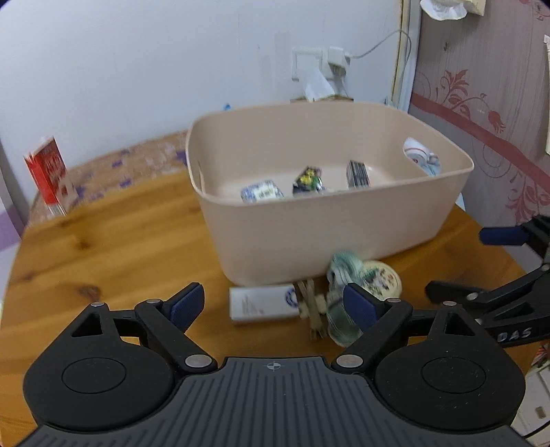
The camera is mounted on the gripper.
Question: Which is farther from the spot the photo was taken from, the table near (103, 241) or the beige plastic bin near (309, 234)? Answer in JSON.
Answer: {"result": "table"}

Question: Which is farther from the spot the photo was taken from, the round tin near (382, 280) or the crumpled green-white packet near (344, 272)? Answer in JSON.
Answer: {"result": "round tin"}

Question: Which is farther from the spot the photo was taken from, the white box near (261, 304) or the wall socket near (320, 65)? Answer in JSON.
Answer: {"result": "wall socket"}

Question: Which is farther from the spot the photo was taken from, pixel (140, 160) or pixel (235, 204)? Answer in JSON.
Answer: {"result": "pixel (140, 160)"}

